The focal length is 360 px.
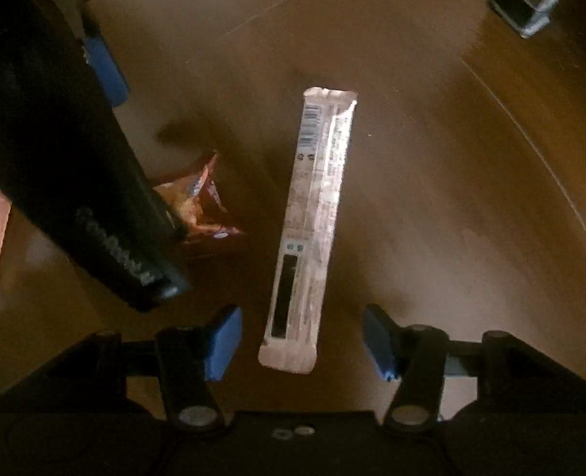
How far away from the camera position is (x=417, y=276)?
0.186 m

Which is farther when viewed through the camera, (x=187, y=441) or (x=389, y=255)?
(x=389, y=255)

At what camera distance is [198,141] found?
0.661 feet

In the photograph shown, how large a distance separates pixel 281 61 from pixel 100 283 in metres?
0.180

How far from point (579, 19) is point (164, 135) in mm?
336

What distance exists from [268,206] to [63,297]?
15.5cm

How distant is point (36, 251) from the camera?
0.694ft

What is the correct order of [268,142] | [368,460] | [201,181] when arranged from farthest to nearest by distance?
[268,142]
[201,181]
[368,460]

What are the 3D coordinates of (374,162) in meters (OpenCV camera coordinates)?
(0.045, -0.042, 0.191)

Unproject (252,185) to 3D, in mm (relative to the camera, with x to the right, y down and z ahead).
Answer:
(-22, -29, 197)

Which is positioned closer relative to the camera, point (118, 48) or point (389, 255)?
point (389, 255)

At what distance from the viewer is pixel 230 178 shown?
198 mm

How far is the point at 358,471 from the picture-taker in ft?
0.147

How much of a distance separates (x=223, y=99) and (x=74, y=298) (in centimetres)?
16.1

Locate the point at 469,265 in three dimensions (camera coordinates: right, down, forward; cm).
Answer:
(9.8, 1.6, 18.3)

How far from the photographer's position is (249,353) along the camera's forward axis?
7.54 inches

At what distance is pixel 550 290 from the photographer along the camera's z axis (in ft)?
0.577

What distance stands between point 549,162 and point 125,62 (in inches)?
11.53

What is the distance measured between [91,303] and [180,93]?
146mm

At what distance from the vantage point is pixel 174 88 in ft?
0.676

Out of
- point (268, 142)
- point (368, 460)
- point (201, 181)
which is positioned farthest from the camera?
point (268, 142)

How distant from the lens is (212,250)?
187 millimetres
